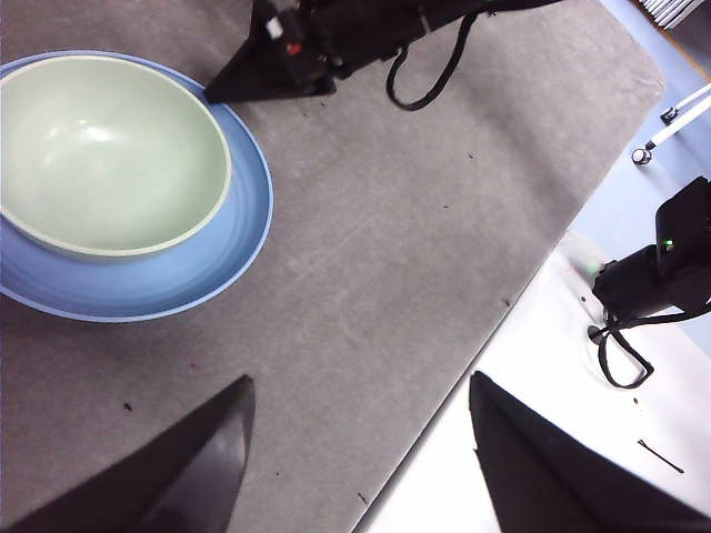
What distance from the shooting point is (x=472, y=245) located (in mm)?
478

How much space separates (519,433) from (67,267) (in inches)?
10.79

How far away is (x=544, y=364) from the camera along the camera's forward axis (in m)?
0.455

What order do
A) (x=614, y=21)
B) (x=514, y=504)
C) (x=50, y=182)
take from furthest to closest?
(x=614, y=21) > (x=50, y=182) > (x=514, y=504)

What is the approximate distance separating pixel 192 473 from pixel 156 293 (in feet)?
0.766

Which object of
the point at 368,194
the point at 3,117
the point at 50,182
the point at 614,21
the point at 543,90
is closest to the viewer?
the point at 3,117

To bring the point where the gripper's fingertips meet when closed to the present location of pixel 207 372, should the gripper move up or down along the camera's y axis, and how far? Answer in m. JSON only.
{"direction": "down", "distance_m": 0.038}

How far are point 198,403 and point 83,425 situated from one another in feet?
0.205

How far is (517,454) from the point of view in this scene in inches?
3.56

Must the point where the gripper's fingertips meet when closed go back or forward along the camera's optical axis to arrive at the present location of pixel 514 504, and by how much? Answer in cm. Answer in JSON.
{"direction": "back", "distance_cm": 2.9}

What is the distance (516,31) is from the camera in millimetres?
674

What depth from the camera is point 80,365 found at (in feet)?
0.970

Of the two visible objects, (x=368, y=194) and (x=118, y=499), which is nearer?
(x=118, y=499)

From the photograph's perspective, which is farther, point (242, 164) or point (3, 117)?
point (242, 164)

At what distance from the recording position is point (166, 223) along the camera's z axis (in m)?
0.322

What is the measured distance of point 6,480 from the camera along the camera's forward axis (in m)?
0.259

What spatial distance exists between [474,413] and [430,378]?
29.0cm

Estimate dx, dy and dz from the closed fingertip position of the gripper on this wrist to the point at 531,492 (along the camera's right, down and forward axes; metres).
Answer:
(0.027, 0.009, -0.037)

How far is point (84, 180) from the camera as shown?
1.034 feet

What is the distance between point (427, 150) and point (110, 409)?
0.357 m

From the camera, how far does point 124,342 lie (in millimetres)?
311

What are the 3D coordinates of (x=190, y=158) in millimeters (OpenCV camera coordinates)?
(-116, -73, 338)

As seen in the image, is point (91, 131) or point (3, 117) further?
point (91, 131)

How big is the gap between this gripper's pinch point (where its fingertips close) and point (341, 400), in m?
0.244

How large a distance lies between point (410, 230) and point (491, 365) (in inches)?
5.37

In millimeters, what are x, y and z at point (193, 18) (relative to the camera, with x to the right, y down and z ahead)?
(-147, -216, 439)

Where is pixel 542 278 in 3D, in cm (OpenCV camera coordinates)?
(17.8, 1.1, 50.2)
